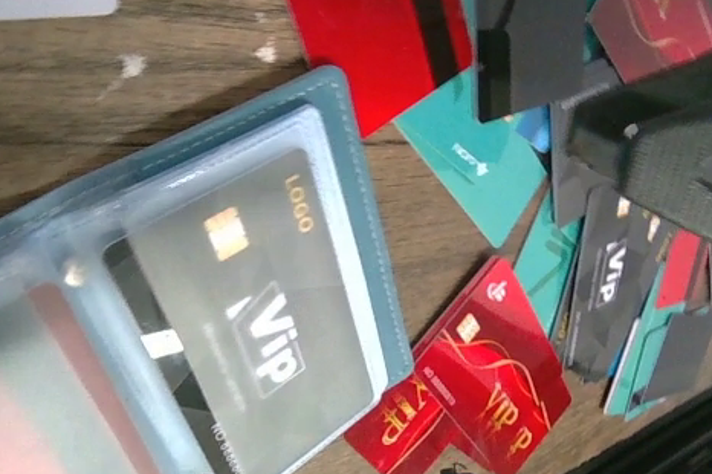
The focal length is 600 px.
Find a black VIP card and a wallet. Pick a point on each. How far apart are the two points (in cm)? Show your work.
Black VIP card: at (237, 269), depth ~ 14.5 cm
Wallet: at (184, 315), depth ~ 14.0 cm
Offset across the image ~ 1.6 cm
Depth offset = 14.5 - 14.0 = 0.5 cm
Straight-line distance = sqrt(offset across the image**2 + depth offset**2) = sqrt(1.6**2 + 0.5**2) = 1.7 cm
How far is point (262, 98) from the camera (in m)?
0.14
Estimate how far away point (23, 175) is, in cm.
11.9
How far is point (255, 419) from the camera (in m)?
0.16
